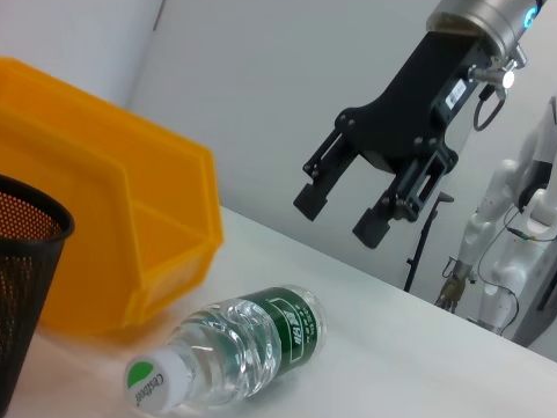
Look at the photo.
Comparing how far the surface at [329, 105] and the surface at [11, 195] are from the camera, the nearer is the surface at [11, 195].
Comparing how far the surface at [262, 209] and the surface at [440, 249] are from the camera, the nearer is the surface at [262, 209].
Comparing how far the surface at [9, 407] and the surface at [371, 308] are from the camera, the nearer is the surface at [9, 407].
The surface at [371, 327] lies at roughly 66 centimetres from the camera.
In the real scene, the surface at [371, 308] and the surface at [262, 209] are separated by 23 centimetres, point to point.
